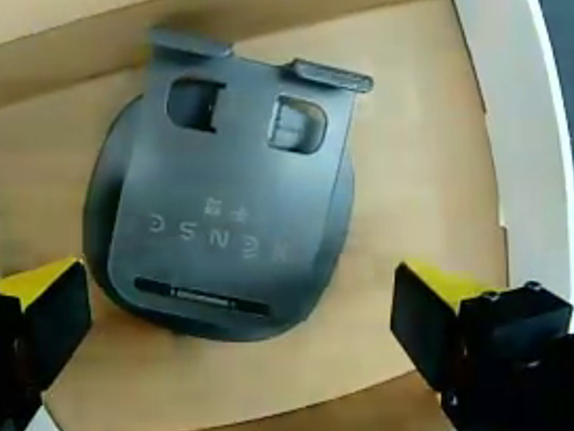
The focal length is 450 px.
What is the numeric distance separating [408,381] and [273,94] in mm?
119

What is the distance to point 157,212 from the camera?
11.5 cm

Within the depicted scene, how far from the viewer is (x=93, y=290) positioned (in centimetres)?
13.9

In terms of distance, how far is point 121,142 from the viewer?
0.408ft

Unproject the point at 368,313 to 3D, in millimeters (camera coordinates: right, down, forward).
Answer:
(29, 35, 154)

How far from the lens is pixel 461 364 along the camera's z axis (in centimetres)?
7.8

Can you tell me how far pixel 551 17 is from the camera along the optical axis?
0.469ft

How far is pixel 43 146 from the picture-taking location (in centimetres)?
12.5

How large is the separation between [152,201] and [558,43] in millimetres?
161

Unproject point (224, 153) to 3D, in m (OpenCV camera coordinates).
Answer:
(-0.016, -0.016, 0.114)

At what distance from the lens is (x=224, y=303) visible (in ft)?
0.412

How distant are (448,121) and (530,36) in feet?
0.141

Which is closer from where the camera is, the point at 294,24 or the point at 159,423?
the point at 294,24

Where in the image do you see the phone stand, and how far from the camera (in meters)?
(222, 225), 0.118 meters

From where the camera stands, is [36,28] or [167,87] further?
[167,87]

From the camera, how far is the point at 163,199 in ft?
0.375

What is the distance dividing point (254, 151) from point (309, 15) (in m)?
0.045

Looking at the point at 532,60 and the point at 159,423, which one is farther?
the point at 159,423
